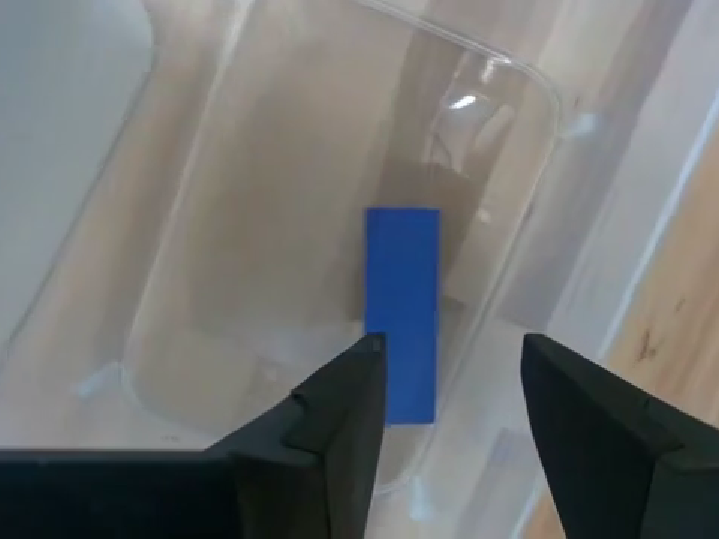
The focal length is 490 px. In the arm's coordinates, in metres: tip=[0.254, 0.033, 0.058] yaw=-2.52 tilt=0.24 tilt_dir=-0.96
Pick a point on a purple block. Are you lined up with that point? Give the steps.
Purple block: pixel (402, 313)
Spot straight below the gripper: (445, 302)
Error right in the picture ≈ -0.016 m
Error up in the picture ≈ -0.001 m
Picture right, in the arm's axes = (cos(yaw), sin(yaw)) = (cos(-2.52), sin(-2.52)) = (-0.813, -0.582)
Picture up, in the arm's axes = (-sin(yaw), cos(yaw)) = (0.582, -0.813)
Move = error right × picture right + error up × picture up = -0.016 × (-0.813, -0.582) + (-0.001) × (0.582, -0.813) = (0.012, 0.010) m
New position = tip + move = (0.254, 0.033) + (0.012, 0.010) = (0.266, 0.043) m
Distance to move = √(0.012² + 0.010²) = 0.016 m
Lined up (within 0.02 m)? 0.016 < 0.02, so yes
